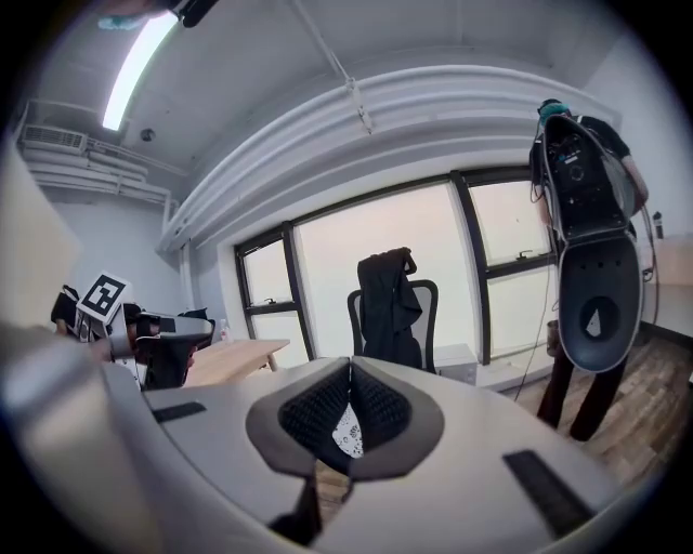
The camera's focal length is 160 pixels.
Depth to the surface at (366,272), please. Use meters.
Roughly 0.989 meters.
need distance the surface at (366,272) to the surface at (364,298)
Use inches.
Roughly 6.5 inches.
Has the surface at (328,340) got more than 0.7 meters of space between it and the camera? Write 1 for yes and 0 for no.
1
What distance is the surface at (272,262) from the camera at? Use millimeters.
Roughly 1803 millimeters.
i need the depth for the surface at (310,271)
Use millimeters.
Roughly 1671 millimeters.
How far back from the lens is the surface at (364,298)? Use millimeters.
Roughly 927 millimeters.
